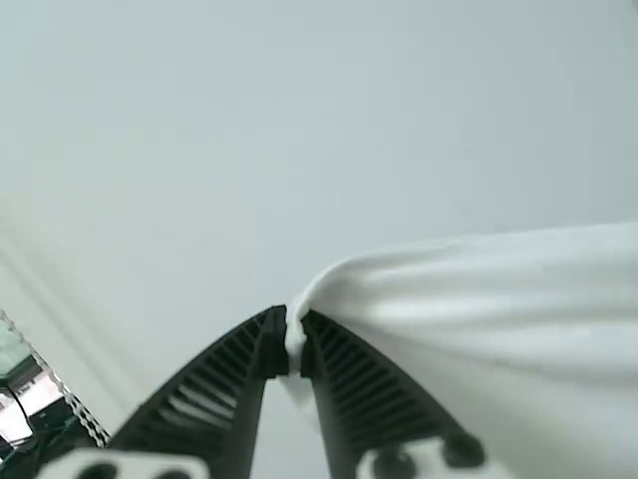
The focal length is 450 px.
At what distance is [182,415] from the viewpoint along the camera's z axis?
0.288 feet

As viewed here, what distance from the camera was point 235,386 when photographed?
0.10 m

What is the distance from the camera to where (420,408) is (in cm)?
8.9

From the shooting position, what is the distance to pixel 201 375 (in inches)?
3.87

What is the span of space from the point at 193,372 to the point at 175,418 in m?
0.01

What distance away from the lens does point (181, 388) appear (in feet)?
0.31

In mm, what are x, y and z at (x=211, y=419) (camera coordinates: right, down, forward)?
(-21, 35, 88)

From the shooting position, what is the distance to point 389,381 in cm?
9.8

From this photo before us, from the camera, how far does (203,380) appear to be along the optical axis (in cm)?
9.7

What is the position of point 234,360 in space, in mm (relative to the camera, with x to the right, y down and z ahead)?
(-19, 28, 105)

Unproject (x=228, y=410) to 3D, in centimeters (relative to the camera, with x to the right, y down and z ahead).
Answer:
(-1.8, 3.4, 9.1)

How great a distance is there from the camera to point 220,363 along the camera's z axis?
103 mm

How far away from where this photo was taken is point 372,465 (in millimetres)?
73

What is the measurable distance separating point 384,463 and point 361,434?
0.01 m

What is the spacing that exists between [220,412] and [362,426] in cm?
2.8
